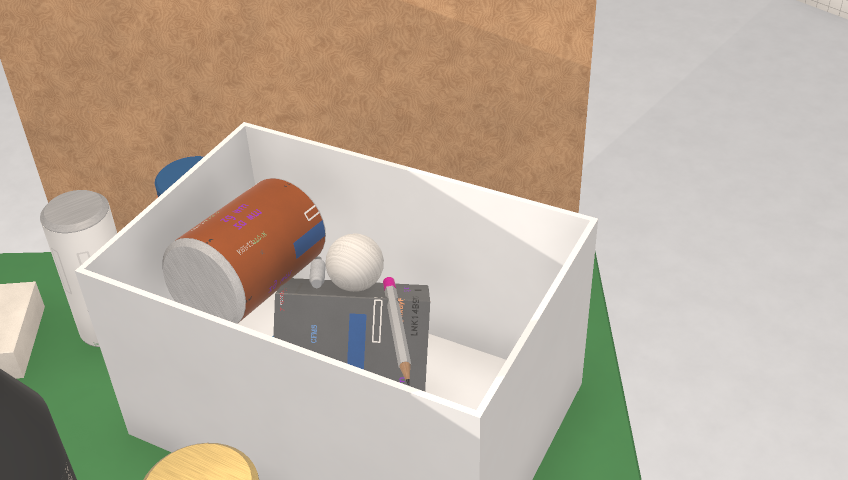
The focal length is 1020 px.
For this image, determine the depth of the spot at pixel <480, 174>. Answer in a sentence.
That's 1.105 meters.
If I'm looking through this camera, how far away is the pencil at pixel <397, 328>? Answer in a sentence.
I'd estimate 0.709 meters.
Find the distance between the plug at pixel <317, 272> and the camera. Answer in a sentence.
I'd say 0.762 meters.
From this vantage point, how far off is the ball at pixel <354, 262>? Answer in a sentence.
The camera is 0.732 meters from the ball at pixel <354, 262>.
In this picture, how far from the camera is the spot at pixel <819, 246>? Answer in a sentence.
I'd say 2.235 meters.
